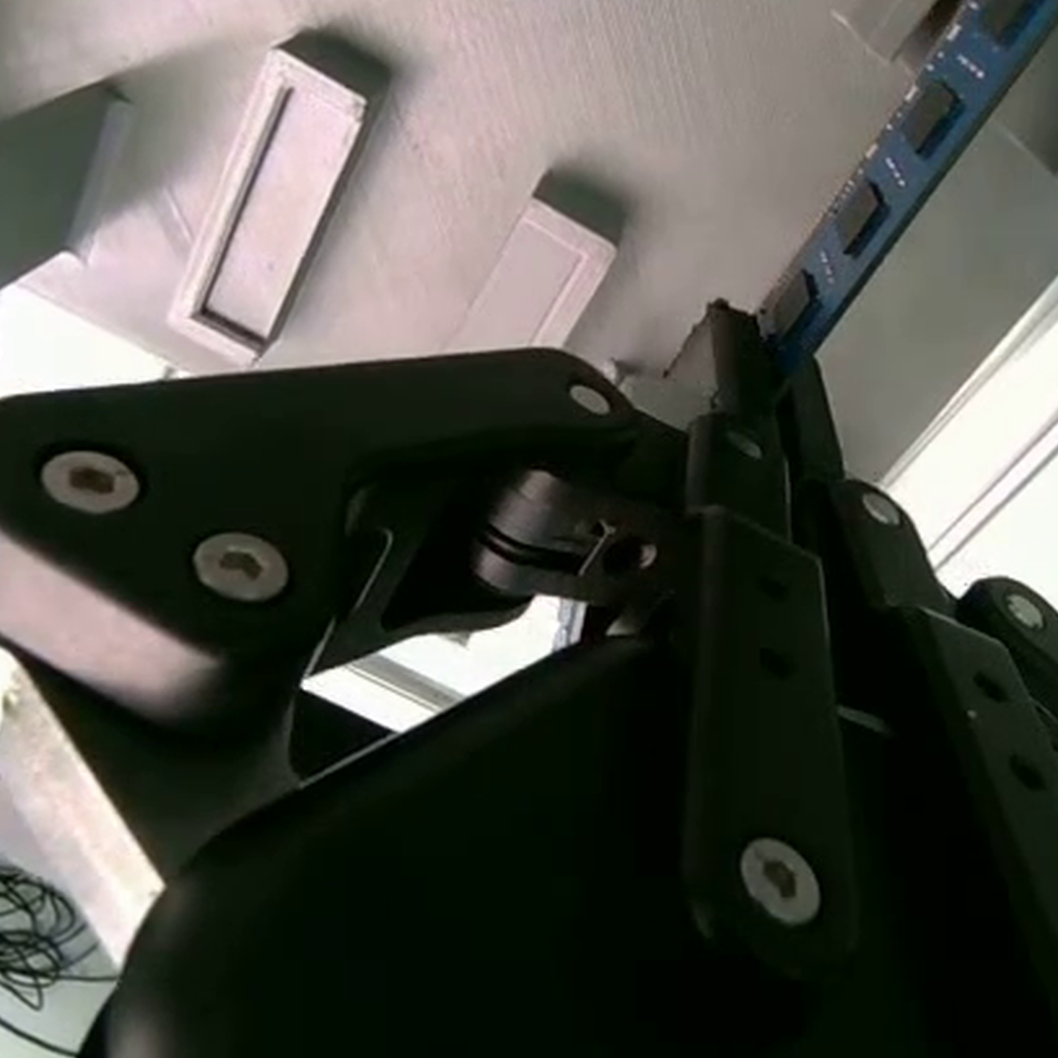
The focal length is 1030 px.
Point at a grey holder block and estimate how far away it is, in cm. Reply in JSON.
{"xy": [317, 92], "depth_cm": 16.5}
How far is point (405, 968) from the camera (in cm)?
5.6
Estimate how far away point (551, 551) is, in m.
0.11
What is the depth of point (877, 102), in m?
0.17
